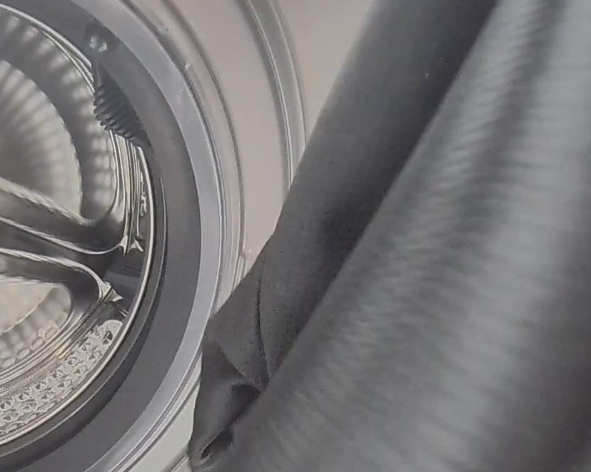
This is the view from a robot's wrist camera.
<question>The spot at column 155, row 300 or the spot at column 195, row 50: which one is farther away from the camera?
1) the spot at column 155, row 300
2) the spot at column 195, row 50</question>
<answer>1</answer>
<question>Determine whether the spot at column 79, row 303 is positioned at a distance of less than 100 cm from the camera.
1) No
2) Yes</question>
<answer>2</answer>
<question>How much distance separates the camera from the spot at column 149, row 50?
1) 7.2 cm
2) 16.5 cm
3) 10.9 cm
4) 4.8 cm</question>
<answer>2</answer>
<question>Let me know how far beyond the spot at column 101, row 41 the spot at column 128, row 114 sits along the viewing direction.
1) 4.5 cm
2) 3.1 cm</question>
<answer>1</answer>
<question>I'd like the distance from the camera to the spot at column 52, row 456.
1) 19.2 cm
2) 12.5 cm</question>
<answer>1</answer>
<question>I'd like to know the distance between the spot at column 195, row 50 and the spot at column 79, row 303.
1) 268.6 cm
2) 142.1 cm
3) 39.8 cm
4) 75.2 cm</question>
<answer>3</answer>
